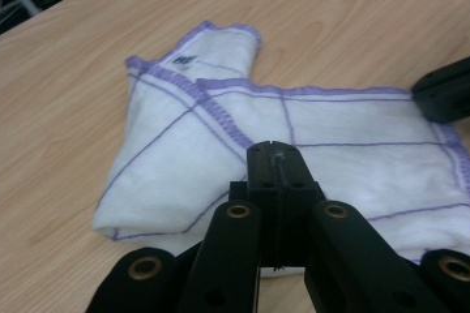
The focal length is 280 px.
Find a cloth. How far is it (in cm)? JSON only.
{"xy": [391, 164], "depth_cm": 15.5}
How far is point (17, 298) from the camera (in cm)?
15.4
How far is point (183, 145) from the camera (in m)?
0.145
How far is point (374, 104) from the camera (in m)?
0.176
